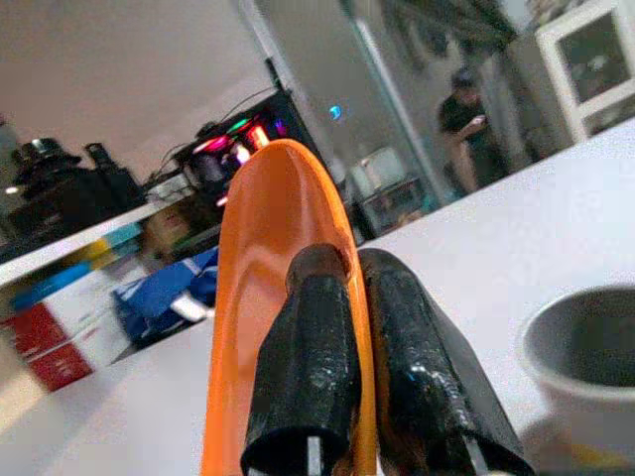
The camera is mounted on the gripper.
Q1. How far do you reckon the spot at pixel (348, 271) is from the grey bowl near (585, 348)?
A1. 209 millimetres

Q2. How far do you reckon the spot at pixel (43, 326) is from the spot at pixel (288, 191)?
A2. 995 millimetres

Q3. How far do you reckon the spot at pixel (234, 340) is from the spot at pixel (49, 254)?
A3. 894 millimetres

Q4. How far do you reckon the spot at pixel (610, 270) is from the spot at pixel (33, 407)?
A4. 1115 millimetres

Q5. Distance of the grey bowl near (585, 348) from the lens?
A5. 222 millimetres

Q6. Tell which is farther away: the spot at pixel (43, 326) or the spot at pixel (234, 340).
A6. the spot at pixel (43, 326)

Q7. does the spot at pixel (348, 271) exceed 200 millimetres in distance from the camera
Yes or no?
A7. no

Q8. what is distance of the spot at pixel (288, 191) to the camera
A8. 161 millimetres

